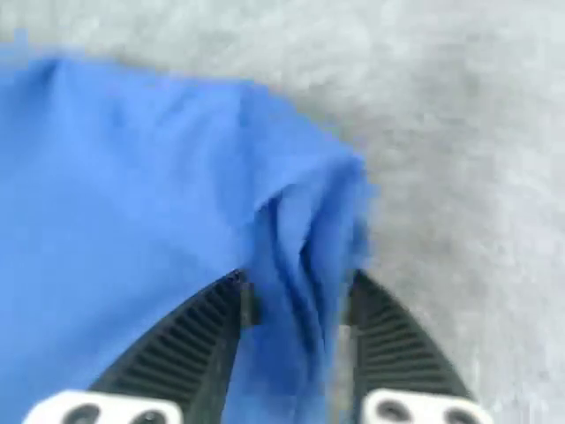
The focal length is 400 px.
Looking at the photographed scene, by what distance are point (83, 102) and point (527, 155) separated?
18.7 cm

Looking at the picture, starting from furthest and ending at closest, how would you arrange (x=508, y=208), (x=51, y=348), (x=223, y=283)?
(x=508, y=208)
(x=51, y=348)
(x=223, y=283)

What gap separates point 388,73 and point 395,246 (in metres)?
0.074

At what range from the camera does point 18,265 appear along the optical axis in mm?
133

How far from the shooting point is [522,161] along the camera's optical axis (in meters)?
0.188

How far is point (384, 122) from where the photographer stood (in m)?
0.164

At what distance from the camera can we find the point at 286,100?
0.151m

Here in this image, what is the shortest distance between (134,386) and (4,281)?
3.36 inches

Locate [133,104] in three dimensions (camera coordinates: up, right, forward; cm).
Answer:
(3.5, -5.1, 12.8)

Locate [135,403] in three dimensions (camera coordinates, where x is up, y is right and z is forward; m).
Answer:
(-0.034, -0.028, 0.072)

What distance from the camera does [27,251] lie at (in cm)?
13.3

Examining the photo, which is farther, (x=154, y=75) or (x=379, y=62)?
(x=379, y=62)

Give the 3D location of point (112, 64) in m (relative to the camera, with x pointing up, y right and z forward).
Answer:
(0.048, -0.058, 0.130)

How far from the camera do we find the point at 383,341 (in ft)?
0.315

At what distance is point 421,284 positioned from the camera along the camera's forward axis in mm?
187

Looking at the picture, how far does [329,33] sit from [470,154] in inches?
3.27

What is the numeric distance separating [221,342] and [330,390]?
105 millimetres

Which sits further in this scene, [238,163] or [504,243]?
[504,243]

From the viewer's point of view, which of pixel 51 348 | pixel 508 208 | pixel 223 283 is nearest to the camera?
pixel 223 283

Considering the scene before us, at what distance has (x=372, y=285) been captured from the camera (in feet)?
0.393

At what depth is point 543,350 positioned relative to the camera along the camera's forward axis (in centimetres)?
21.9

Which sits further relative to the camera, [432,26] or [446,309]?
[446,309]

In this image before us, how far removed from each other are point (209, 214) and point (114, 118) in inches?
1.69
